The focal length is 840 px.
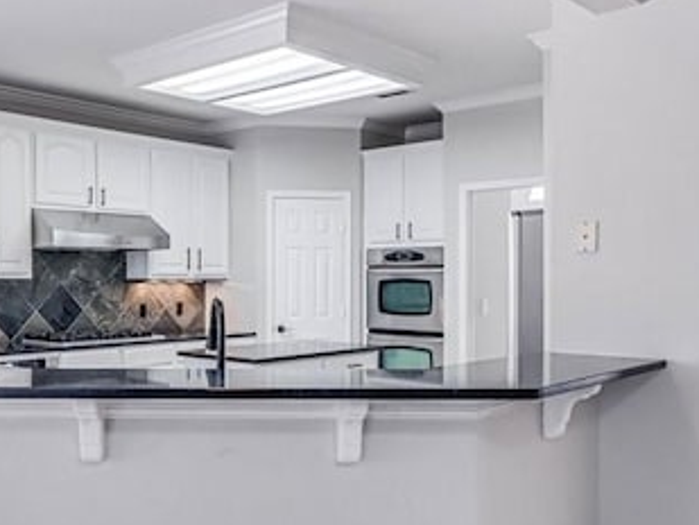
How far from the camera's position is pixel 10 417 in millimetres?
2137

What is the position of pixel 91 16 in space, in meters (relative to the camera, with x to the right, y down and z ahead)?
(-1.25, -1.20, 3.94)

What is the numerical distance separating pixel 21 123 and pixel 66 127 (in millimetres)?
348

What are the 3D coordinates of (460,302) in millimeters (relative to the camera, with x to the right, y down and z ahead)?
(743, 278, 6046)

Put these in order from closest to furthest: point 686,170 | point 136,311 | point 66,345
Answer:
point 686,170 < point 66,345 < point 136,311

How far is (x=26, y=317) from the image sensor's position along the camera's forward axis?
17.9 ft

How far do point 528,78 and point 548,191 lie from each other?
244cm

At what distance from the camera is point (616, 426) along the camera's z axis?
3131mm

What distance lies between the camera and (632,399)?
3.10m

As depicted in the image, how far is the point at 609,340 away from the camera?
3.15 metres

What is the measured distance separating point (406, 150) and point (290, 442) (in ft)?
14.7

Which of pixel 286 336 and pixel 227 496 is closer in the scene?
pixel 227 496

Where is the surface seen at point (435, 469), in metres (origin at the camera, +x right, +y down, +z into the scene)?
(0.22, 0.56, 2.35)

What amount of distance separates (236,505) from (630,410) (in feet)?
4.99

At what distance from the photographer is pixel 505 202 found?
19.6 feet

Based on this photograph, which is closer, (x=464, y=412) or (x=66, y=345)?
(x=464, y=412)

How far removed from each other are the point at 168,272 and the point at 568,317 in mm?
3585

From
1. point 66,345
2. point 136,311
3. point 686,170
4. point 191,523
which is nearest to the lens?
point 191,523

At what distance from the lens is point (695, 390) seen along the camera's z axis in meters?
3.00

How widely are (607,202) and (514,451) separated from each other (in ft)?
3.44

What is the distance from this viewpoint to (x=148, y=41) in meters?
4.38

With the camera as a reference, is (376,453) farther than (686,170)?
No

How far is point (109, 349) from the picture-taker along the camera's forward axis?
17.5ft
